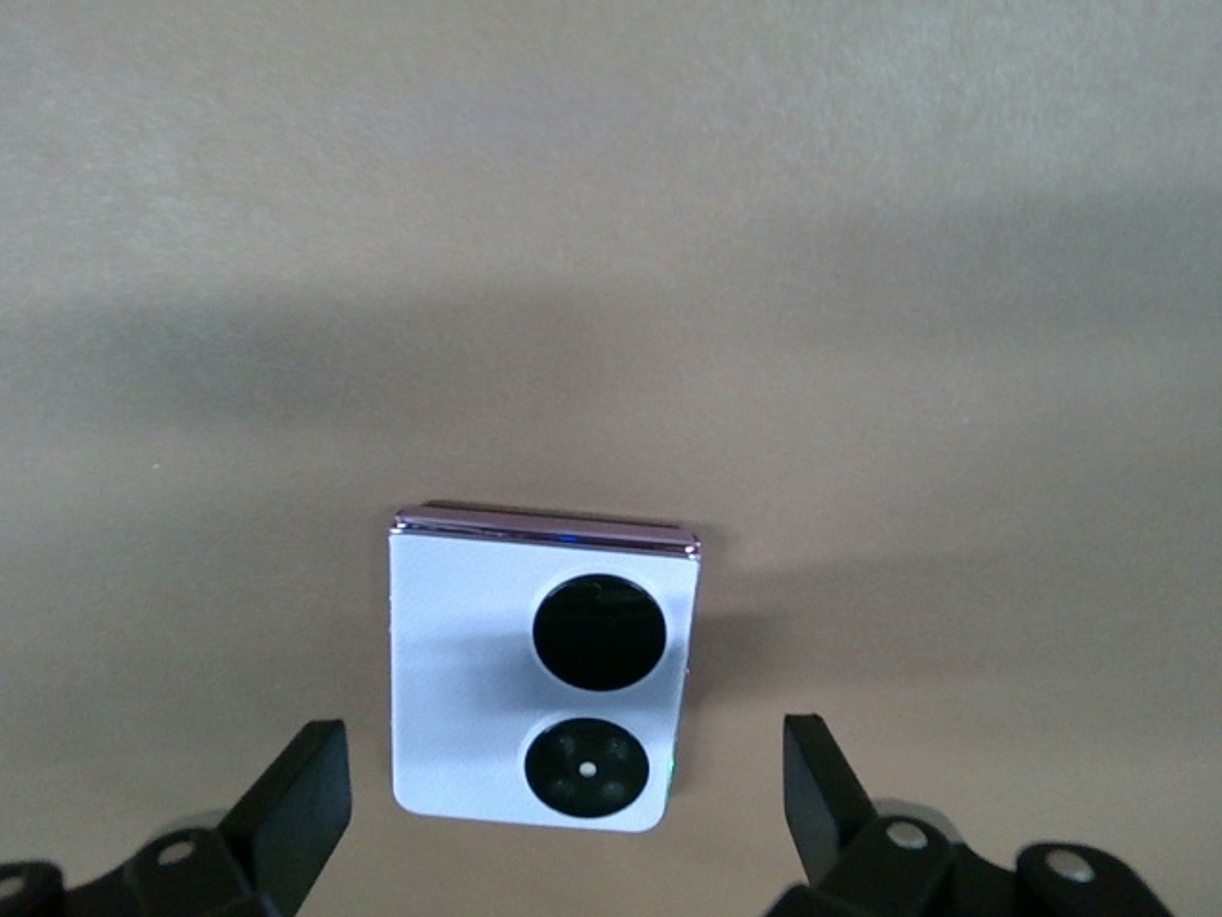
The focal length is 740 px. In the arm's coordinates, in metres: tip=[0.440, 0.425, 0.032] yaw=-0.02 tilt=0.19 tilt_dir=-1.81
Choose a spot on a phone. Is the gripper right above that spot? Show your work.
Phone: at (539, 667)
Going straight down, the gripper lands at: (572, 695)
Gap right in the image ≈ -0.007 m
Gap up in the image ≈ 0.008 m
Image right, in the arm's axes = (cos(yaw), sin(yaw)) = (cos(-0.02), sin(-0.02)) = (1.000, -0.020)
Image up, in the arm's axes = (-sin(yaw), cos(yaw)) = (0.020, 1.000)
Move = gap right × image right + gap up × image up = -0.007 × (1.000, -0.020) + 0.008 × (0.020, 1.000) = (-0.007, 0.008) m
Goal = tip + move = (0.440, 0.425) + (-0.007, 0.008) = (0.433, 0.433) m
Distance to move = √((-0.007)² + 0.008²) = 0.011 m
Lined up (within 0.02 m)? 0.011 < 0.02, so yes
